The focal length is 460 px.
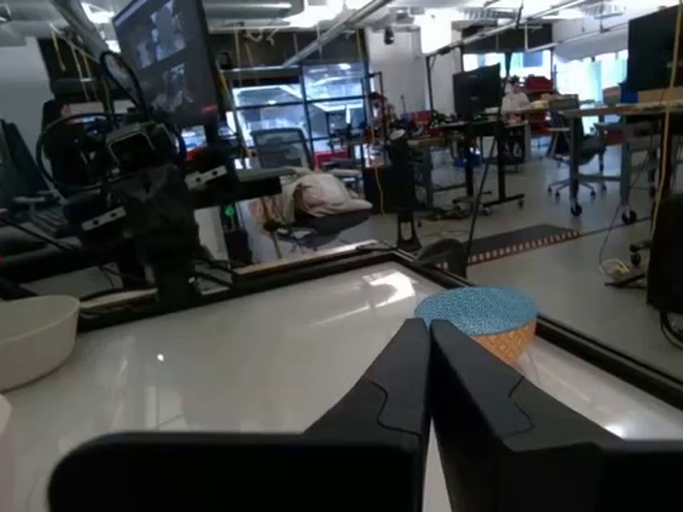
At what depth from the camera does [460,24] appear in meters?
4.917

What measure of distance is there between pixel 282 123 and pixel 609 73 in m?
3.240

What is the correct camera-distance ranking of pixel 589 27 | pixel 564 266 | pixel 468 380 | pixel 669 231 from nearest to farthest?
pixel 468 380, pixel 669 231, pixel 564 266, pixel 589 27

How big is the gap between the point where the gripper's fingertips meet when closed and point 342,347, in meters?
0.433

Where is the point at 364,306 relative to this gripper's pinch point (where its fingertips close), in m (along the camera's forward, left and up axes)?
(0.536, -0.014, -0.051)

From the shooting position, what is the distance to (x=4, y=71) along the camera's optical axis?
13.757ft

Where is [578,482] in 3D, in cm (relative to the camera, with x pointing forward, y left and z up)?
(3.8, -2.0, -2.0)

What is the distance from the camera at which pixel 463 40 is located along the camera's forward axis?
482.3 centimetres

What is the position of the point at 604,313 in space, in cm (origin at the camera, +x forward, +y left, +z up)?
(211.6, -126.2, -27.8)

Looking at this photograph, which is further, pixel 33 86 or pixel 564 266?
pixel 33 86

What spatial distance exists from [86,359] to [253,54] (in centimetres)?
506.1

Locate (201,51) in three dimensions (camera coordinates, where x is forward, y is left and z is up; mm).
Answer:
(1046, 306, 449)

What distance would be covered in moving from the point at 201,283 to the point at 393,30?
4.976 m

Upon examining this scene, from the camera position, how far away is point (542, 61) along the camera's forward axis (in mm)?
4573

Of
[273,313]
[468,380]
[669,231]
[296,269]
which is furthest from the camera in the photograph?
[669,231]

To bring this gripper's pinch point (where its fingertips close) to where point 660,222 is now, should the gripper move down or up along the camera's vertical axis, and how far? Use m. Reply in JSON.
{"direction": "up", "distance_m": 0.165}

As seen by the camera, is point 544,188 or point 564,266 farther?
point 544,188

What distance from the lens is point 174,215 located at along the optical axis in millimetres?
561

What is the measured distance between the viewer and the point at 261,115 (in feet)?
16.032

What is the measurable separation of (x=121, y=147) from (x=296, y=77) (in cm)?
468.6

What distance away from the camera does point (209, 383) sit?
49.8 centimetres

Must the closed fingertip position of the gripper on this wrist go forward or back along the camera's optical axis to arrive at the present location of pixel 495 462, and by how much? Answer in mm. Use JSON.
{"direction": "back", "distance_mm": 49}

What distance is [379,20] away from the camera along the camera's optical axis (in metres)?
5.006

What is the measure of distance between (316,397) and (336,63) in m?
5.096

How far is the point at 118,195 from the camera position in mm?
527

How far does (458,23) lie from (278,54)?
1.989 meters

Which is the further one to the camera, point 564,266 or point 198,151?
point 564,266
